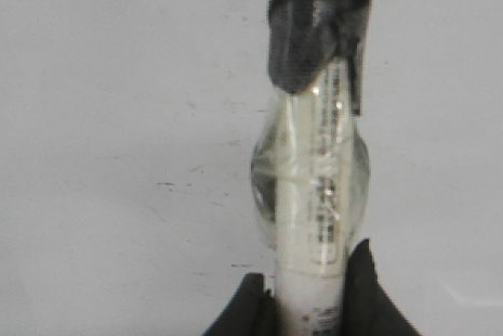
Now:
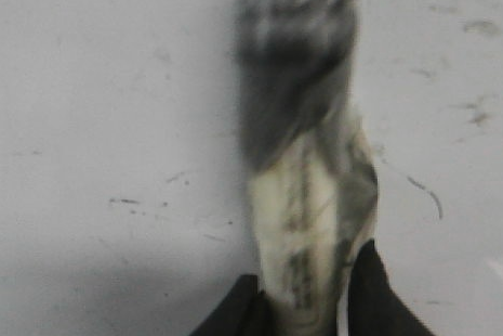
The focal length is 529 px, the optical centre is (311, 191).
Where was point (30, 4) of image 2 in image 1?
[117, 88]
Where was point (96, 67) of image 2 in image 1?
[150, 119]
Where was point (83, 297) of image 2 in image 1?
[134, 253]
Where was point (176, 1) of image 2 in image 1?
[194, 85]
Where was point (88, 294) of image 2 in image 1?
[136, 251]
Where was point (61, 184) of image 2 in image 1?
[125, 184]
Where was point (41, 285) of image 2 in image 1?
[108, 247]
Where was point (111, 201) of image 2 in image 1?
[154, 192]
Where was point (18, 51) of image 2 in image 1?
[108, 112]
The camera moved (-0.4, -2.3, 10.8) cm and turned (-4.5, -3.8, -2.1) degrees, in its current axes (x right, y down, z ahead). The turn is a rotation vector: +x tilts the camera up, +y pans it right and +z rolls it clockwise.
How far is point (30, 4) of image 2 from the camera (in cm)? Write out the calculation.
Match in image 1: (117, 88)
Lens distortion: small
Without the rotation = (117, 88) rotated by (4.5, 3.8, 2.1) degrees = (157, 40)
Shift in x = 157 − 30 = 127 px
Pixels from centre = 157 − 311 = -154 px
Depth = (focal length × move right − pixels from centre × move ahead) ÷ shift = (529 × (-0.4) − (-154) × 10.8) ÷ 127 = (-211.6 − (-1663.2)) ÷ 127 = 1451.6 ÷ 127 = 11.4 cm
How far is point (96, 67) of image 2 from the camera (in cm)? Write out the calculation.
Match in image 1: (150, 119)
Lens distortion: small
Without the rotation = (150, 119) rotated by (4.5, 3.8, 2.1) degrees = (189, 73)
Shift in x = 189 − 96 = 93 px
Pixels from centre = 189 − 311 = -122 px
Depth = (focal length × move right − pixels from centre × move ahead) ÷ shift = (529 × (-0.4) − (-122) × 10.8) ÷ 93 = (-211.6 − (-1317.6)) ÷ 93 = 1106 ÷ 93 = 11.9 cm
